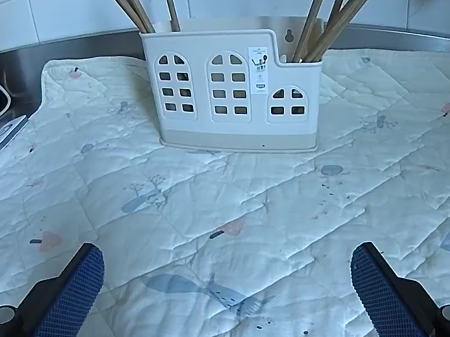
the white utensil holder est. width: 188 mm
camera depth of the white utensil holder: 347 mm
